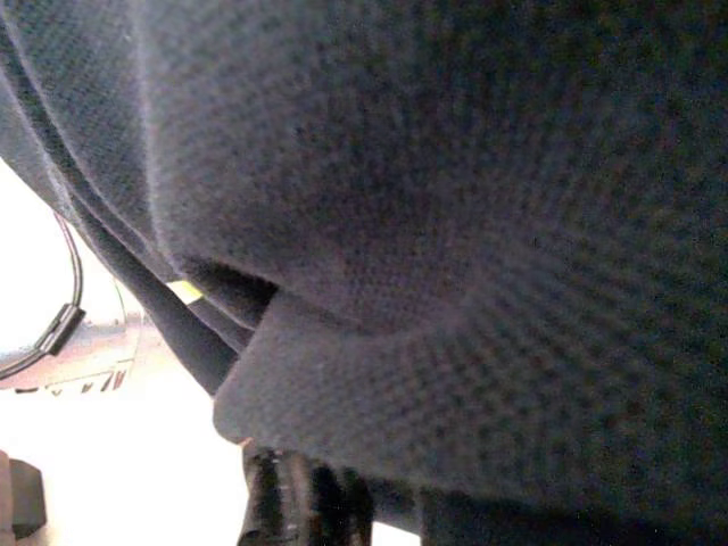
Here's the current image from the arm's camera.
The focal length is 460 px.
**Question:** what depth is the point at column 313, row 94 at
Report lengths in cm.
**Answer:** 7.3

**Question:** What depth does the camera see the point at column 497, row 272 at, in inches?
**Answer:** 3.1

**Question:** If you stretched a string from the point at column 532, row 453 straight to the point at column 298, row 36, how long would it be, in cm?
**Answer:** 7.5

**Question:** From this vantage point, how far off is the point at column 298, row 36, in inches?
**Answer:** 2.8

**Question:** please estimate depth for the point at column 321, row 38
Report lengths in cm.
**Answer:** 7.1

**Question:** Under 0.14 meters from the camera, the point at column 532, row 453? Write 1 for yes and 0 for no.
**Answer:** 1

